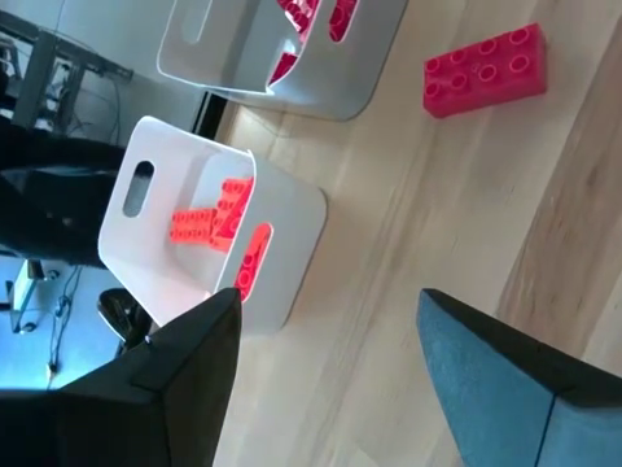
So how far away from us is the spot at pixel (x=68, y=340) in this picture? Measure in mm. Roughly 2606 millimetres.
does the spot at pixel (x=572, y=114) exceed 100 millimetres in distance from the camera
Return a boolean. True
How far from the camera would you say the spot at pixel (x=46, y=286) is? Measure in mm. I'd estimate 2977 millimetres.
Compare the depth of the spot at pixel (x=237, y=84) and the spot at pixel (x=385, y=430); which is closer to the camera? The spot at pixel (x=385, y=430) is nearer the lens.
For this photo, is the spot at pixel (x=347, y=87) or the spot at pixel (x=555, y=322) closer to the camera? The spot at pixel (x=555, y=322) is closest.
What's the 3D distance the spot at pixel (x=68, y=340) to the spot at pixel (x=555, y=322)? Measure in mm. Just about 2993 millimetres.
